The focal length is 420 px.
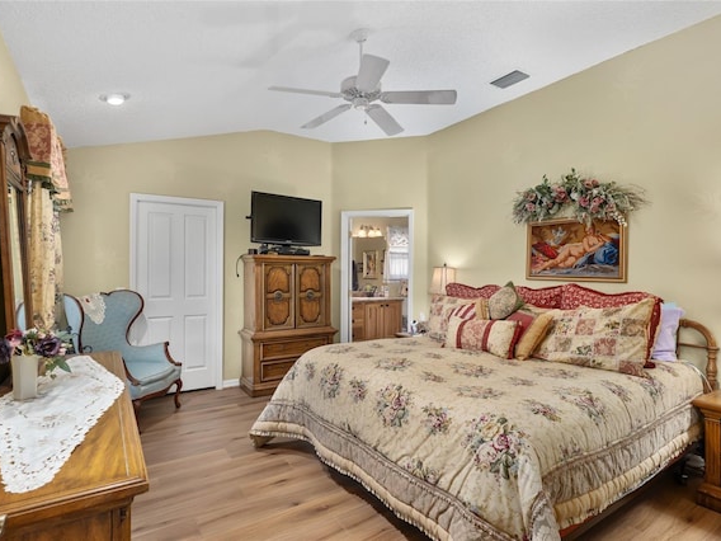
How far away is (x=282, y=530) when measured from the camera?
219cm

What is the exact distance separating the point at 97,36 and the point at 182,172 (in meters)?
2.36

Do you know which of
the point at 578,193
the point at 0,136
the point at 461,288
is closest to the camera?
the point at 0,136

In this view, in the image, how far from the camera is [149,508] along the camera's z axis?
2.39m

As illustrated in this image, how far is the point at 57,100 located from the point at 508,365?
138 inches

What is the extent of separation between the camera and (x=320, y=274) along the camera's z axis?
490cm

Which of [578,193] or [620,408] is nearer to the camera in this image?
[620,408]

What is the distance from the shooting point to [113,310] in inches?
155

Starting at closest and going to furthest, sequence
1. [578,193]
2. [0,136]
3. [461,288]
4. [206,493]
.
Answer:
[0,136] < [206,493] < [578,193] < [461,288]

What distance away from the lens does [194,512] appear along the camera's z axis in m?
2.36

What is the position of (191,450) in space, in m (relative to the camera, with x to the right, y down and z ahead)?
(-1.27, 1.34, 3.16)

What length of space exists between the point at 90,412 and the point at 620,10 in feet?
11.7

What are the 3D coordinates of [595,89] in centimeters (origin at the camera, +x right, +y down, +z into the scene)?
(192, -148, 337)

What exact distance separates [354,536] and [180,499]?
3.56 feet

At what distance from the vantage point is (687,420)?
2.47m

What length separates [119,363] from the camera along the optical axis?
2414 millimetres

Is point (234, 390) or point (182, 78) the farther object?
point (234, 390)

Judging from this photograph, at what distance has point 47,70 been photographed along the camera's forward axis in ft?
8.06

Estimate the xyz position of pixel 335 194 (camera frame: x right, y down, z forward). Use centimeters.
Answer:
(-31, -97, 540)

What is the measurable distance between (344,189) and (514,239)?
229 cm

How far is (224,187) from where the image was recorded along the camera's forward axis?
473cm

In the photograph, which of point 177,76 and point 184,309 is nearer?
point 177,76

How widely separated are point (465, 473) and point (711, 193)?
2.55m
